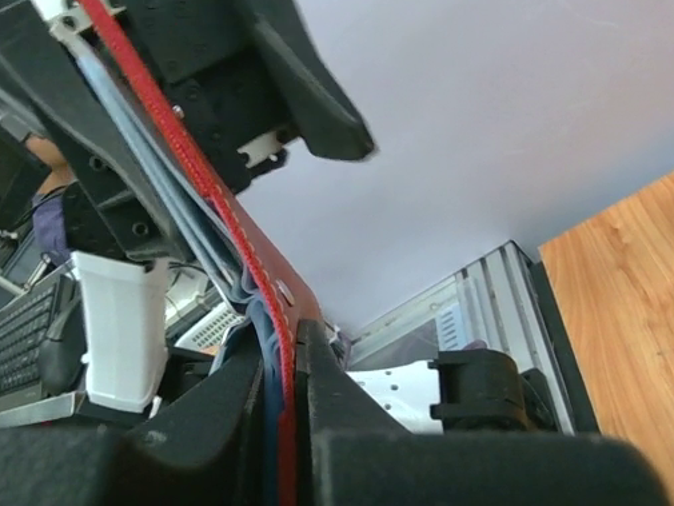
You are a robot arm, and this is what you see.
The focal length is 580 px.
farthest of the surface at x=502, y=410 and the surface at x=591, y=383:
The surface at x=591, y=383.
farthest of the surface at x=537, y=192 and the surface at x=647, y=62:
The surface at x=537, y=192.
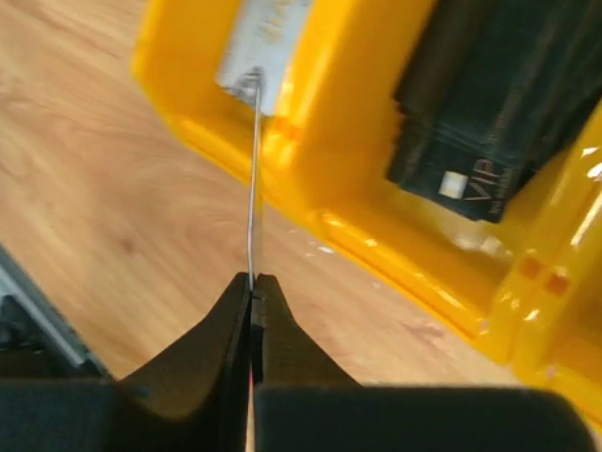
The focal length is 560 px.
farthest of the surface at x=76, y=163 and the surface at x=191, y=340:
The surface at x=76, y=163.
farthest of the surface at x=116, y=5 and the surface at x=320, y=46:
The surface at x=116, y=5.
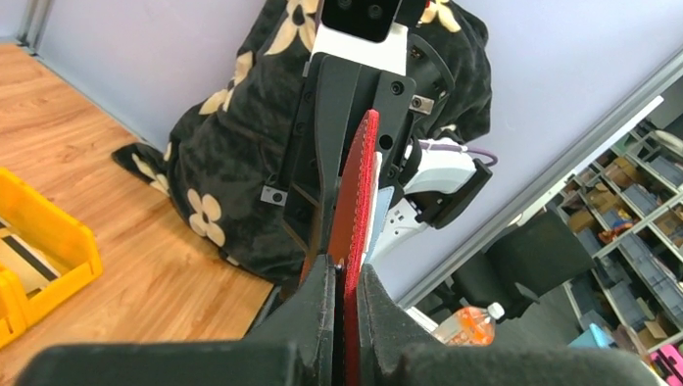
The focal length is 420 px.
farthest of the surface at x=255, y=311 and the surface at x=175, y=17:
The surface at x=175, y=17.
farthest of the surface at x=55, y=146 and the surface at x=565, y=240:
The surface at x=565, y=240.
